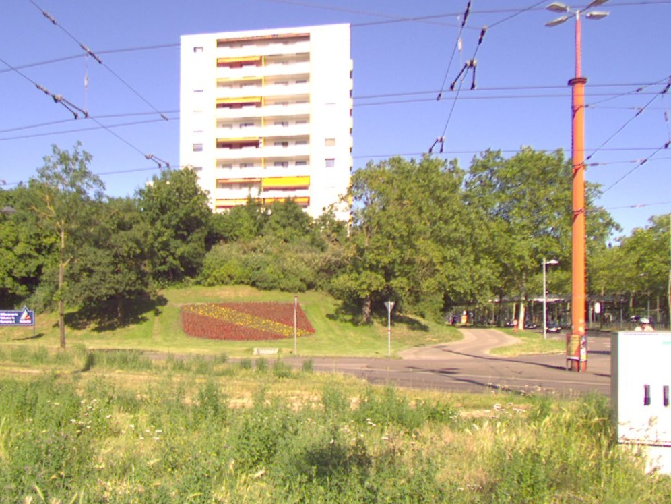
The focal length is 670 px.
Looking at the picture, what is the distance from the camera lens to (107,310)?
48950 mm

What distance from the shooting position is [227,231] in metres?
58.1

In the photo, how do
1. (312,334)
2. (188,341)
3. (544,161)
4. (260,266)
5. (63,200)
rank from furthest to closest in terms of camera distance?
(544,161)
(260,266)
(312,334)
(188,341)
(63,200)

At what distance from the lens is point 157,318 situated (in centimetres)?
4724

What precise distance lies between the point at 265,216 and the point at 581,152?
40.6m

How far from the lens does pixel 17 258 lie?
51.0 metres

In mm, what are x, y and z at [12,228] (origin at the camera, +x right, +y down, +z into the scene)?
(-26574, -2042, 52355)

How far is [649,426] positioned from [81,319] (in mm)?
46697

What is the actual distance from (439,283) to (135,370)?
3208 centimetres

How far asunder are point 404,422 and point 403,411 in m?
0.75

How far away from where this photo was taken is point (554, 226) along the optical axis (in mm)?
72761

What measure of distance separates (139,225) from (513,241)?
4146 cm

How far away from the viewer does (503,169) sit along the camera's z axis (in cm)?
7755

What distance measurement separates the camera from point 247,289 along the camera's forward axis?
53.6 m

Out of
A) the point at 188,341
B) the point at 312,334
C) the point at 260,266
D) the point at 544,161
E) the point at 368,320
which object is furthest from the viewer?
the point at 544,161

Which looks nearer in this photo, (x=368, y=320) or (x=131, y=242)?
(x=131, y=242)

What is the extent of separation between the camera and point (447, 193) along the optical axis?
7697cm

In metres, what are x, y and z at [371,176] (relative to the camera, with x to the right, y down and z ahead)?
(2.32, -5.05, 48.33)

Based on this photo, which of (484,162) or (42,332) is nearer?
(42,332)

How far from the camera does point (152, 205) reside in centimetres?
5085

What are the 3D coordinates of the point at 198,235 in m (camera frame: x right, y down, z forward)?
(-10.92, -1.35, 52.93)

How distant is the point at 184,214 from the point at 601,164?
3242 cm

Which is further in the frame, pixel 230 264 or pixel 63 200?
pixel 230 264
